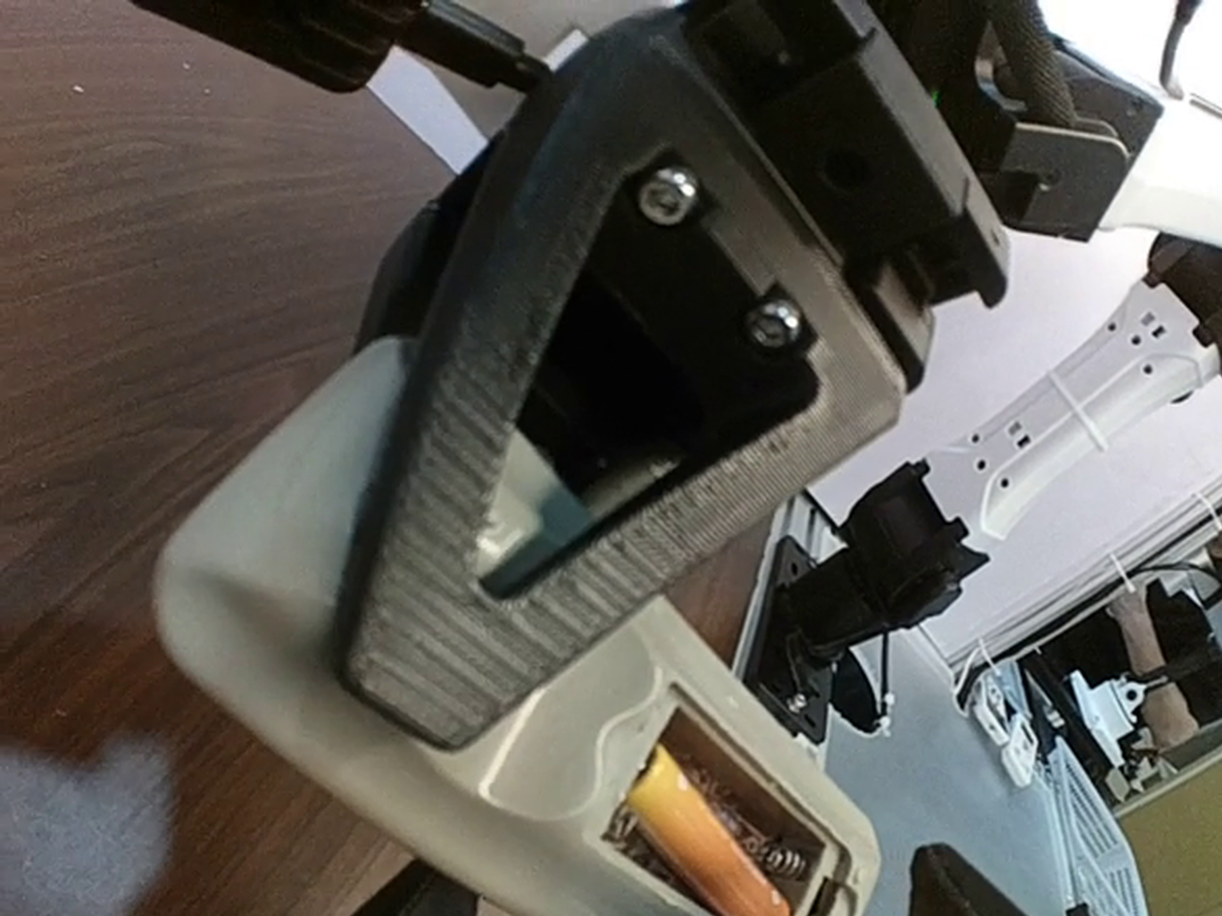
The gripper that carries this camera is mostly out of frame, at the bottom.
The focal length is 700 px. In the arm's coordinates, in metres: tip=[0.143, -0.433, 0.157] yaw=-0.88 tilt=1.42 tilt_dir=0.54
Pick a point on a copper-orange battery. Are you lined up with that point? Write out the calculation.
Copper-orange battery: at (681, 827)
Going straight down, the gripper lands at: (691, 883)
Offset right in the picture ~ -0.008 m
Offset up in the picture ~ 0.004 m
Picture right, in the arm's axes = (cos(yaw), sin(yaw)) = (cos(-0.88), sin(-0.88)) = (0.637, -0.771)
Picture up, in the arm's axes = (-sin(yaw), cos(yaw)) = (0.771, 0.637)
Move = offset right * picture right + offset up * picture up = -0.008 * (0.637, -0.771) + 0.004 * (0.771, 0.637) = (-0.002, 0.009) m
New position = tip + move = (0.143, -0.433) + (-0.002, 0.009) = (0.141, -0.424) m
Distance to move = sqrt((-0.002)**2 + 0.009**2) = 0.009 m
Lined up (within 0.02 m)? 0.009 < 0.02, so yes
